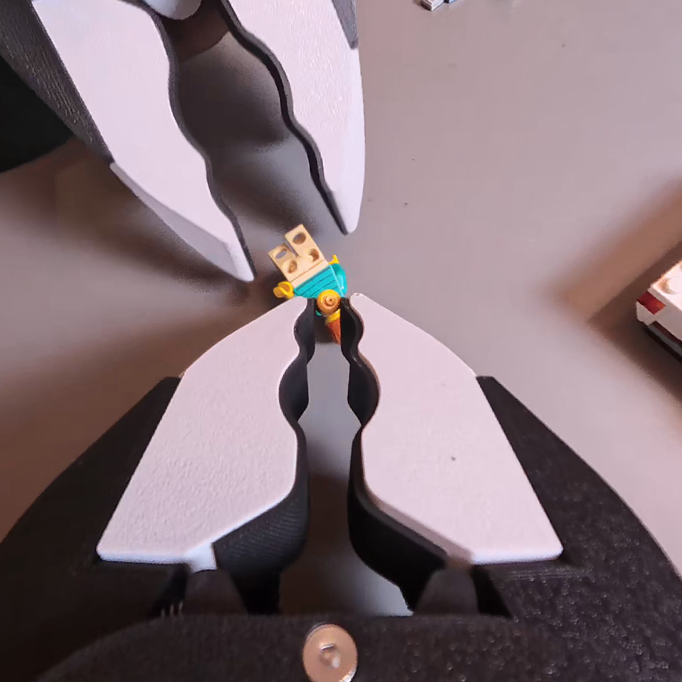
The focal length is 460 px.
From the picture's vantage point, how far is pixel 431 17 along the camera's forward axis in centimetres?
20.3

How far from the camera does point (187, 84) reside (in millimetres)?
220

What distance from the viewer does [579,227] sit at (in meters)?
0.16

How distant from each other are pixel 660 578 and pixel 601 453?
0.09 metres

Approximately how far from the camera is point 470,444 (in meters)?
0.08

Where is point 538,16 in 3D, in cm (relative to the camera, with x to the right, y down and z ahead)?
(8.2, -13.6, 19.2)

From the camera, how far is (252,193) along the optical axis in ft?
0.64

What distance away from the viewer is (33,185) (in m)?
0.22

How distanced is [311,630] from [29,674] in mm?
32

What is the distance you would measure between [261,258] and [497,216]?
92 mm

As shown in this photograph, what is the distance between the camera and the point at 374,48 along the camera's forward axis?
20.4 cm

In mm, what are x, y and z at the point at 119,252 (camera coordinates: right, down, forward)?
(-98, -40, 201)

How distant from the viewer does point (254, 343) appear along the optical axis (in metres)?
0.11

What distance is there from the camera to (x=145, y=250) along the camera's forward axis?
0.20 m

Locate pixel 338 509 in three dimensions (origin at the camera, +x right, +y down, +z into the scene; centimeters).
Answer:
(-0.1, 5.5, 15.4)

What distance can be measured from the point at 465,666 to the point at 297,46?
14.5 centimetres

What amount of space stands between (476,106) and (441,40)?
1.55 inches
